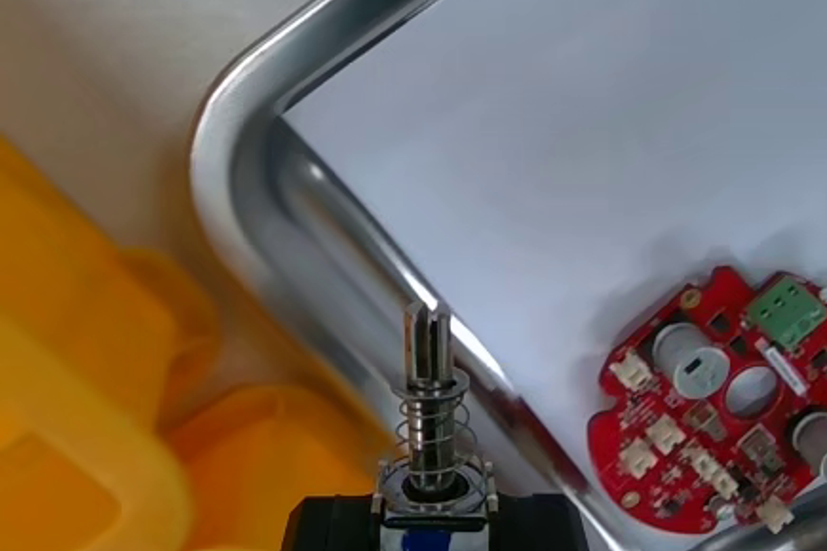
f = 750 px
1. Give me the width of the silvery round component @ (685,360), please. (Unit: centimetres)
~2.0 cm
